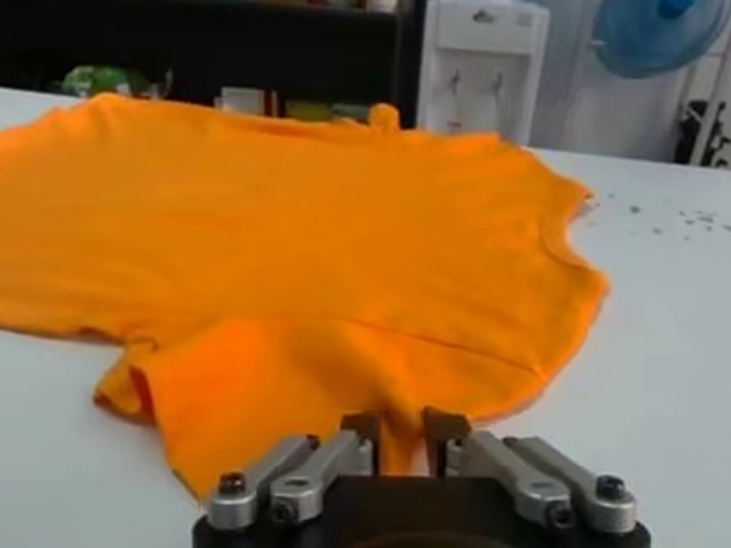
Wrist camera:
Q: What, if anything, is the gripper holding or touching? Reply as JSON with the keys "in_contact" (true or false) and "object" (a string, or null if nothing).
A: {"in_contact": true, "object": "orange T-shirt"}
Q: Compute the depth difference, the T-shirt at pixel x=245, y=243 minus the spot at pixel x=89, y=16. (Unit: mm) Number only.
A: -1592
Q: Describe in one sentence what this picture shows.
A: An orange T-shirt lies spread out on a white table, with a robot gripper at its near edge and a water dispenser and dark shelving in the background.
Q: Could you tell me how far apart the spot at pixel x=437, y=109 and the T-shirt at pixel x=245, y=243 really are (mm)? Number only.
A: 1242
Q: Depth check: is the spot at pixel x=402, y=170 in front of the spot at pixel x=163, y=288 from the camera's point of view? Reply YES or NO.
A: NO.
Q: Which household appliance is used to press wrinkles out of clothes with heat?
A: An iron
